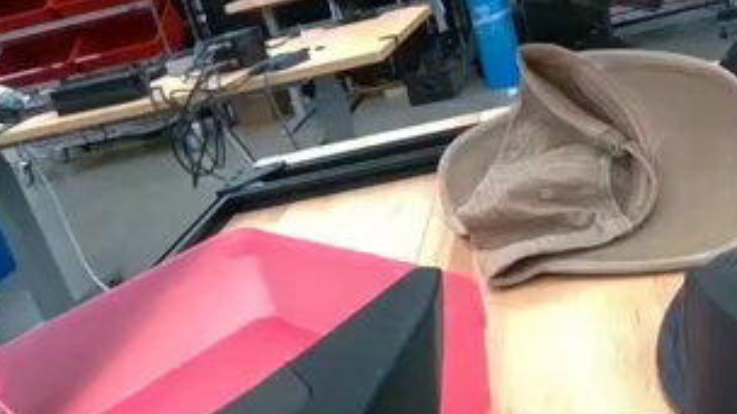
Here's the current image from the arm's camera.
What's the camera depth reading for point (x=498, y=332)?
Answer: About 47.8 cm.
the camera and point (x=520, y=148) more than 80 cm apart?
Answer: no
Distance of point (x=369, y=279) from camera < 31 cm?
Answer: no
